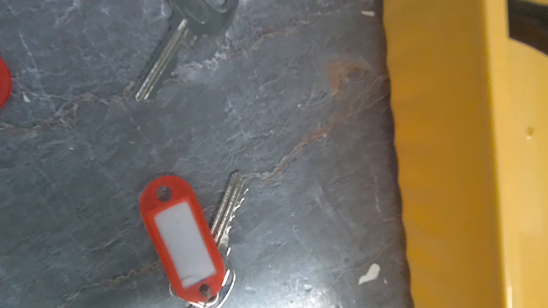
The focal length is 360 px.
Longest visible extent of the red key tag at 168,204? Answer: 4.9 cm
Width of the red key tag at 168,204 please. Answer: 2.1 cm
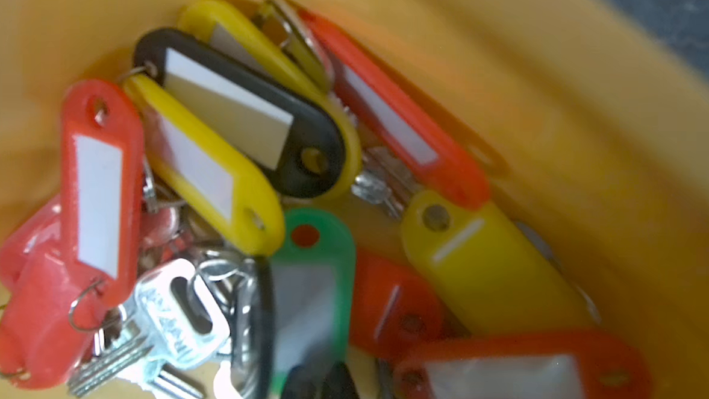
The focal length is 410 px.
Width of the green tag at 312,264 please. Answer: 1.6 cm
